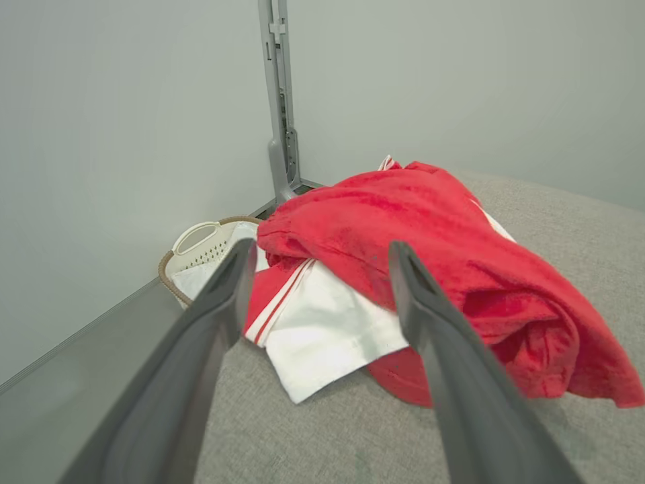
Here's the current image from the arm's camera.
**Compute the depth of the basket located at column 197, row 245 in camera coordinates. Measure in meters.**
0.666 m

**What distance separates the grey metal post located at column 275, row 103 from the camera, in meters?**
0.778 m

**What's the z-distance of point column 594, row 86 from the camera, in meters?**
0.515 m

**the depth at point column 443, row 265, in meters?**
0.159 m

**How far is the basket located at column 197, row 245 away from the grey metal post located at column 275, row 103, in meters?**
0.389 m

**How much distance separates the camera from point column 15, row 122, in meters?**
0.397 m

